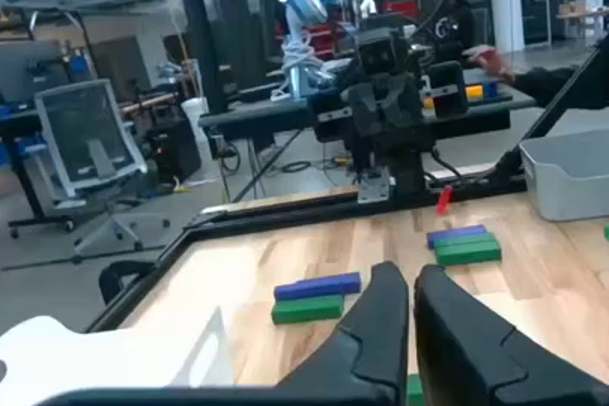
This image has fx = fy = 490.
the blue block at pixel <343, 284> along-axis offset from the jaw tips:
38 cm.
sideways move to the blue block at pixel <343, 284>:
Left 4 cm.
